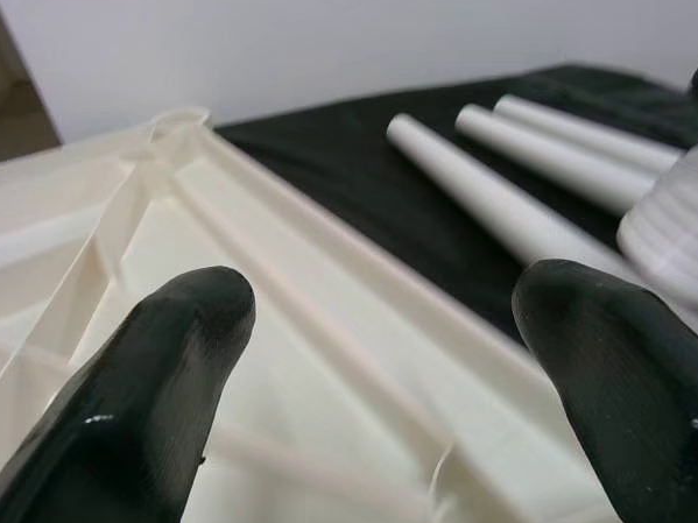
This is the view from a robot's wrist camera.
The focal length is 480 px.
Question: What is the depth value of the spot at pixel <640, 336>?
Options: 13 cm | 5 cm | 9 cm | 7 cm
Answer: 7 cm

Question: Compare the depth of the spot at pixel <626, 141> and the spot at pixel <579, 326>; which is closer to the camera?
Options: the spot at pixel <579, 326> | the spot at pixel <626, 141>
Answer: the spot at pixel <579, 326>

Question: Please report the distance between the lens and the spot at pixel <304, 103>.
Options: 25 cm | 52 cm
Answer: 52 cm

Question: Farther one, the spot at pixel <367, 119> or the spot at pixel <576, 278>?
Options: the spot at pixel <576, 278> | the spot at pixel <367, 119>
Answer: the spot at pixel <367, 119>

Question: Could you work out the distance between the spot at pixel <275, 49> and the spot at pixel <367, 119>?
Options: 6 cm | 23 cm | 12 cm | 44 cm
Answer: 12 cm

